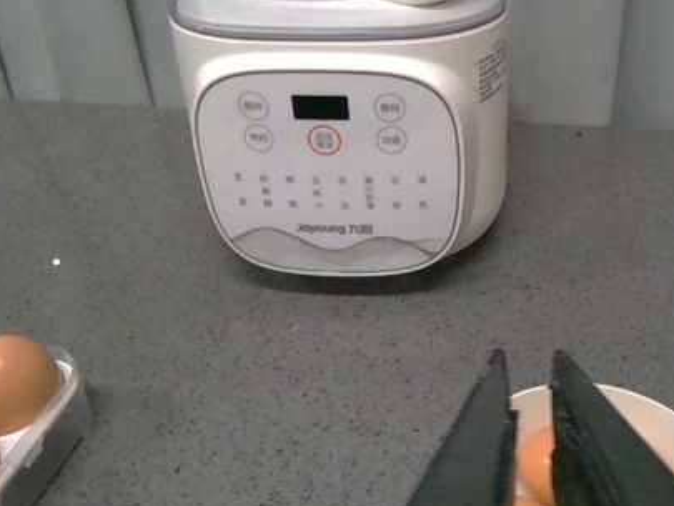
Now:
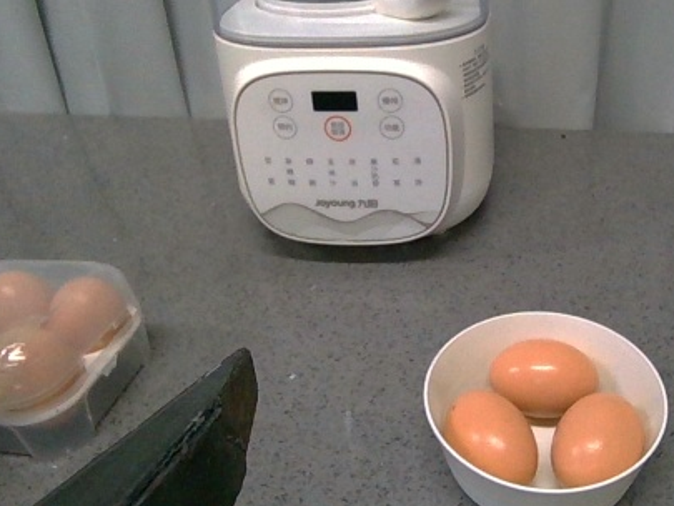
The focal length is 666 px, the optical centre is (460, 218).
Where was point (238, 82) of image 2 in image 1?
[201, 81]
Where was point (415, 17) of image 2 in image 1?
[420, 3]
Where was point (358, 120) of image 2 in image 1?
[350, 131]
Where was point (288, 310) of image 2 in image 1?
[264, 359]
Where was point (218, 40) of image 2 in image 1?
[176, 29]
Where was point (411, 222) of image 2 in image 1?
[413, 250]
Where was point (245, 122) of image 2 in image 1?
[209, 131]
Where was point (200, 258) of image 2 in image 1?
[159, 287]
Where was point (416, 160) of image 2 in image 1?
[421, 179]
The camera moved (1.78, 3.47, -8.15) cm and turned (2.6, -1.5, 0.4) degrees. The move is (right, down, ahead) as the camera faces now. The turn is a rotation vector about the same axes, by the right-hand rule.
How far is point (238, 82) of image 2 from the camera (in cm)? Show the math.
In image 1: (201, 81)
Lens distortion: small
With the camera's turn undone = (201, 81) rotated by (-2.6, 1.5, -0.4) degrees = (222, 115)
Disparity in y = 115 - 82 = 33 px
Pixels from centre = 115 - 218 = -103 px
Depth = (focal length × move down - pixels from centre × move ahead) / disparity = (666 × 3.47 - (-103) × (-8.15)) / 33 = (2311.02 - 839.45) / 33 = 1471.57 / 33 = 44.6 cm
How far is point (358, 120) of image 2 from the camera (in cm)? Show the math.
In image 1: (350, 131)
Lens distortion: small
With the camera's turn undone = (350, 131) rotated by (-2.6, 1.5, -0.4) degrees = (368, 163)
Disparity in y = 163 - 120 = 43 px
Pixels from centre = 163 - 218 = -55 px
Depth = (focal length × move down - pixels from centre × move ahead) / disparity = (666 × 3.47 - (-55) × (-8.15)) / 43 = (2311.02 - 448.25) / 43 = 1862.77 / 43 = 43.3 cm
